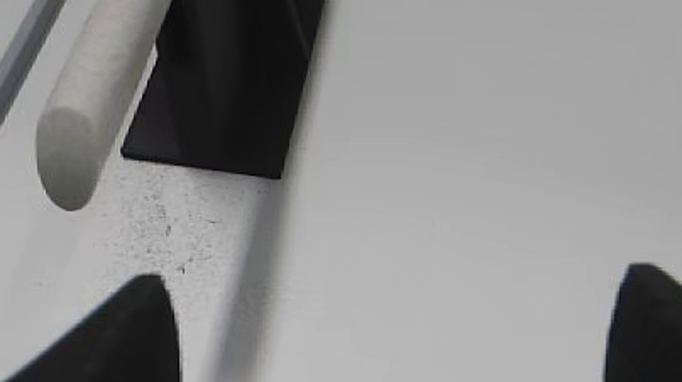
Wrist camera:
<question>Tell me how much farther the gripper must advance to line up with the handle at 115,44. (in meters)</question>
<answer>0.151 m</answer>
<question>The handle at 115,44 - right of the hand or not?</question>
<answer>no</answer>
